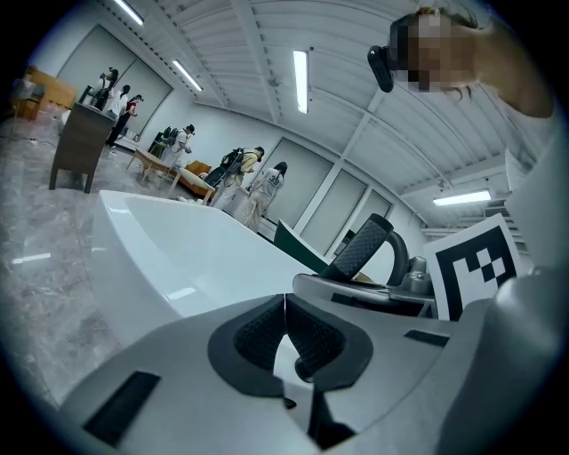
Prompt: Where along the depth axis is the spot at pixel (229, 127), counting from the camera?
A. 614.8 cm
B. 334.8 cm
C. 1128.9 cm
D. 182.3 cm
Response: B. 334.8 cm

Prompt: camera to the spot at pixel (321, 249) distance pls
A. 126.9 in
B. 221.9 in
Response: A. 126.9 in

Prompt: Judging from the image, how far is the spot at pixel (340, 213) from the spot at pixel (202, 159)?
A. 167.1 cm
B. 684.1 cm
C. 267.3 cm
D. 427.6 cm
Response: D. 427.6 cm

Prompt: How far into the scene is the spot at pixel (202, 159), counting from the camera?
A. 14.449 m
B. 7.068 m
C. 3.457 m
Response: C. 3.457 m

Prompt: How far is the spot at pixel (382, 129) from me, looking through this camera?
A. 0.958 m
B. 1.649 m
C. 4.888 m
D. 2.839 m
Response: B. 1.649 m

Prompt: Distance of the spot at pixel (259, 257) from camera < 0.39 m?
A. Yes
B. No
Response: B. No

